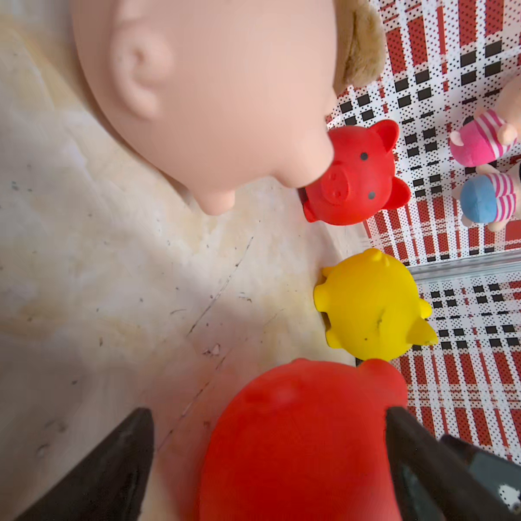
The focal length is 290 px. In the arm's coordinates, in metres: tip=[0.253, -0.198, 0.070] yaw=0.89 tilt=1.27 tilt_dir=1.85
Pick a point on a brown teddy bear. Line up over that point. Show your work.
Brown teddy bear: pixel (360, 60)
Spot straight below the gripper: (140, 419)
Error right in the picture ≈ 0.090 m
Error up in the picture ≈ 0.262 m
Picture right, in the arm's axes = (cos(yaw), sin(yaw)) = (cos(0.89), sin(0.89)) = (0.629, 0.777)
Picture up, in the arm's axes = (-sin(yaw), cos(yaw)) = (-0.777, 0.629)
Move = error right * picture right + error up * picture up = 0.090 * (0.629, 0.777) + 0.262 * (-0.777, 0.629) = (-0.147, 0.235) m
Goal = tip + move = (0.253, -0.198) + (-0.147, 0.235) = (0.106, 0.037) m
Distance to move = sqrt((-0.147)^2 + 0.235^2) = 0.277 m
Lined up before moving (within 0.02 m)? 0.277 >= 0.02, so no
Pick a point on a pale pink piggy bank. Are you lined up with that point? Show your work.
Pale pink piggy bank: pixel (209, 77)
Spot straight below the gripper: (140, 419)
Error right in the picture ≈ -0.052 m, ignoring height (the point only appears right of the landing spot because of the viewpoint)
Error up in the picture ≈ 0.089 m
Picture right, in the arm's axes = (cos(yaw), sin(yaw)) = (cos(0.89), sin(0.89)) = (0.629, 0.777)
Picture up, in the arm's axes = (-sin(yaw), cos(yaw)) = (-0.777, 0.629)
Move = error right * picture right + error up * picture up = -0.052 * (0.629, 0.777) + 0.089 * (-0.777, 0.629) = (-0.102, 0.016) m
Goal = tip + move = (0.253, -0.198) + (-0.102, 0.016) = (0.151, -0.182) m
Distance to move = sqrt((-0.102)^2 + 0.016^2) = 0.103 m
Lined up (within 0.02 m)? 0.103 >= 0.02, so no
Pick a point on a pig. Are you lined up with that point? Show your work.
Pig: pixel (360, 187)
Spot straight below the gripper: (140, 419)
Error right in the picture ≈ 0.158 m
Error up in the picture ≈ 0.188 m
Picture right, in the arm's axes = (cos(yaw), sin(yaw)) = (cos(0.89), sin(0.89)) = (0.629, 0.777)
Picture up, in the arm's axes = (-sin(yaw), cos(yaw)) = (-0.777, 0.629)
Move = error right * picture right + error up * picture up = 0.158 * (0.629, 0.777) + 0.188 * (-0.777, 0.629) = (-0.047, 0.241) m
Goal = tip + move = (0.253, -0.198) + (-0.047, 0.241) = (0.206, 0.043) m
Distance to move = sqrt((-0.047)^2 + 0.241^2) = 0.246 m
Lined up (within 0.02 m)? 0.246 >= 0.02, so no
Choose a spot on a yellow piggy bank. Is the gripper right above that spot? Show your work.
Yellow piggy bank: pixel (368, 299)
Spot straight below the gripper: (140, 419)
Error right in the picture ≈ 0.203 m
Error up in the picture ≈ 0.094 m
Picture right, in the arm's axes = (cos(yaw), sin(yaw)) = (cos(0.89), sin(0.89)) = (0.629, 0.777)
Picture up, in the arm's axes = (-sin(yaw), cos(yaw)) = (-0.777, 0.629)
Move = error right * picture right + error up * picture up = 0.203 * (0.629, 0.777) + 0.094 * (-0.777, 0.629) = (0.055, 0.217) m
Goal = tip + move = (0.253, -0.198) + (0.055, 0.217) = (0.308, 0.019) m
Distance to move = sqrt(0.055^2 + 0.217^2) = 0.224 m
Lined up (within 0.02 m)? 0.224 >= 0.02, so no
